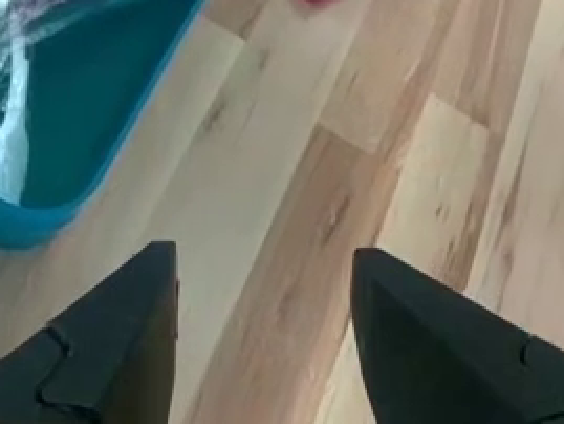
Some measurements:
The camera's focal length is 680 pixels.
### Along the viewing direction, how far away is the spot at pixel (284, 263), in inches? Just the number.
10.7

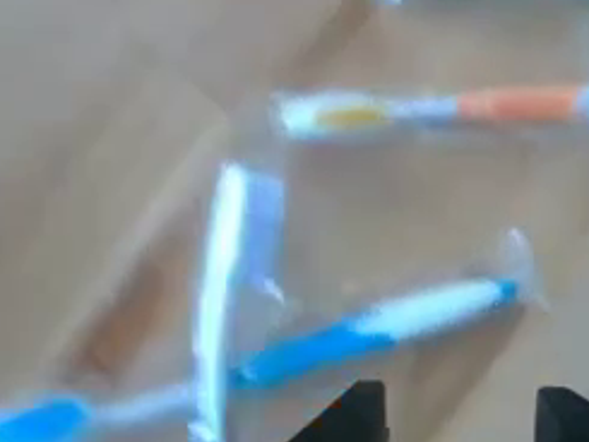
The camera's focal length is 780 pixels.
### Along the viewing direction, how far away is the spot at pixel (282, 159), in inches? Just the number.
9.8

